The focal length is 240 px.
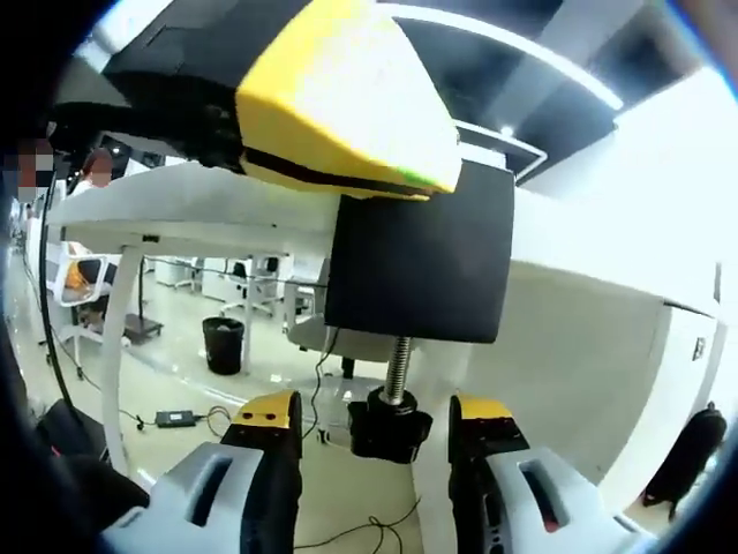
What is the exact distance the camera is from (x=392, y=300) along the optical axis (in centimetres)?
6.3

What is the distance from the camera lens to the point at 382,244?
62 millimetres

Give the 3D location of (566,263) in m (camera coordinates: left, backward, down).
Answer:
(-0.064, -0.065, -0.005)

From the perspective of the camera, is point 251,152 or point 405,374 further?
point 405,374

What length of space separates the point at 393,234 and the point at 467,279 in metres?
0.023

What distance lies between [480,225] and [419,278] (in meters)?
0.023

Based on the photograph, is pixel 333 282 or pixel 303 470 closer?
pixel 333 282

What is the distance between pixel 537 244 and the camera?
0.213 feet

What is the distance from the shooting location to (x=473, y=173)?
0.062 metres

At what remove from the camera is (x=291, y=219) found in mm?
66

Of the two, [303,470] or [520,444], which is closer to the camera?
[520,444]

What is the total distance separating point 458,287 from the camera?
0.207ft

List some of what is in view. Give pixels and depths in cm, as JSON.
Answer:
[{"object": "threaded screw", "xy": [400, 364], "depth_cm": 8.9}, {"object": "black screw knob", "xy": [390, 425], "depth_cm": 8.3}]

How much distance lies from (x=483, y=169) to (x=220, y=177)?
8.5 cm

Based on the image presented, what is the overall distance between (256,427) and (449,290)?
0.081m

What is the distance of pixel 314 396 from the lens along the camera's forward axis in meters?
1.055

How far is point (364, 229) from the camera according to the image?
6.2 cm

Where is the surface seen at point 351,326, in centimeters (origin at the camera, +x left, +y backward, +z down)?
(0.8, -6.4, 1.3)
